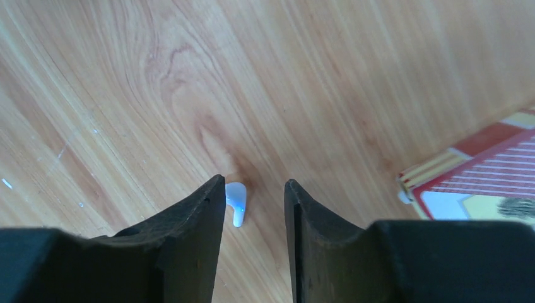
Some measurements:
Relative to the end effector, the white stemmed earbud at pixel (235, 189) falls on the left.
